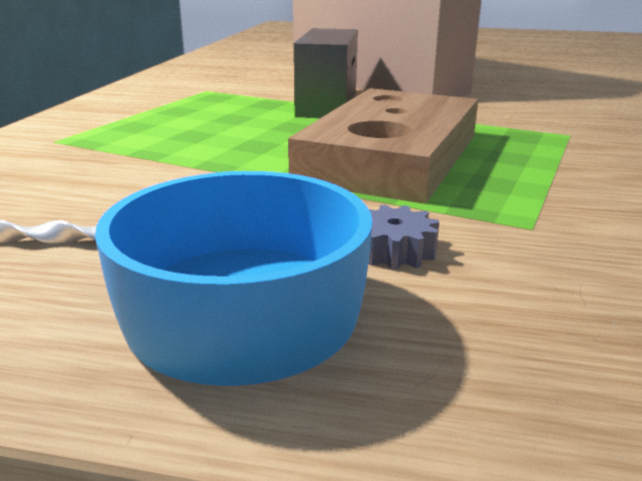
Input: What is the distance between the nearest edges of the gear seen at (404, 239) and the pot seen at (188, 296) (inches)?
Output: roughly 0.8 inches
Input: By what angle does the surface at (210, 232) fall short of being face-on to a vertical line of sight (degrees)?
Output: roughly 83 deg
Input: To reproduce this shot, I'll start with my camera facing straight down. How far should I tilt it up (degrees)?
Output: roughly 64 deg
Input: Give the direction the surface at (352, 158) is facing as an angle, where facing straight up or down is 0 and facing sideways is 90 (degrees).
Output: roughly 90 deg
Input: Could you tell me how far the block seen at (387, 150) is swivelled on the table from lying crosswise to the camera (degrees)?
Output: roughly 67 deg
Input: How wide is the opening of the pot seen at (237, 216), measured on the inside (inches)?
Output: roughly 3.8 inches
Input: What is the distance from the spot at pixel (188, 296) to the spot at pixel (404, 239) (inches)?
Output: roughly 5.0 inches
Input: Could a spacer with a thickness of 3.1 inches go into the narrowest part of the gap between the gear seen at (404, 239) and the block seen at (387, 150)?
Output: no
